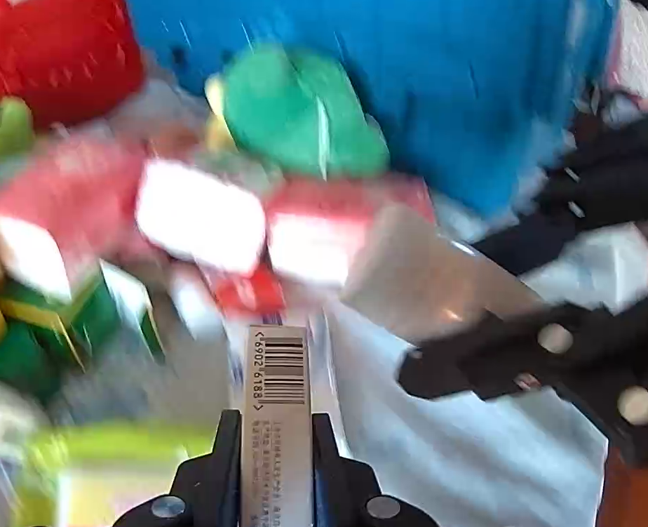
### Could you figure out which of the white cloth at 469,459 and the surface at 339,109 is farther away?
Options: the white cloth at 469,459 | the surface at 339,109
the surface at 339,109

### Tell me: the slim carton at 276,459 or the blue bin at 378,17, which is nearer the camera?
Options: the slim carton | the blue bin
the slim carton

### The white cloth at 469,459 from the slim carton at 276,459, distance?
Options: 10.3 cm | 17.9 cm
17.9 cm

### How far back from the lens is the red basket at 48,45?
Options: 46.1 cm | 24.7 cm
46.1 cm

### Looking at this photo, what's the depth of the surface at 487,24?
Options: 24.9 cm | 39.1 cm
24.9 cm

